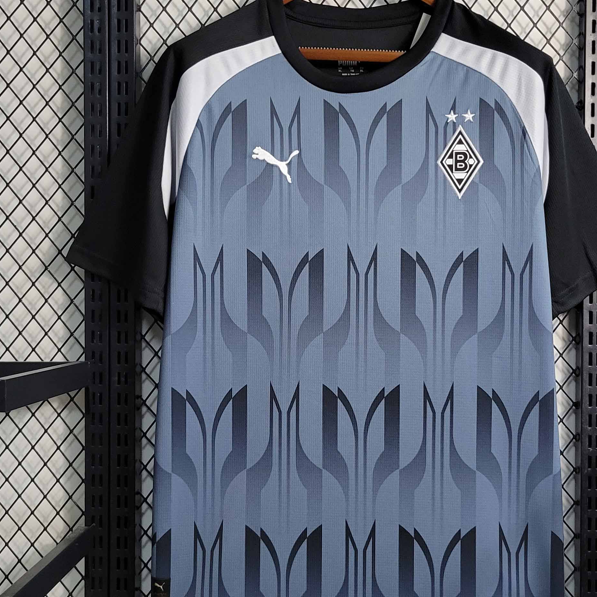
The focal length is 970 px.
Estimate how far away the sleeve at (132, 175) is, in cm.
114.0
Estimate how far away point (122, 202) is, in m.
1.097
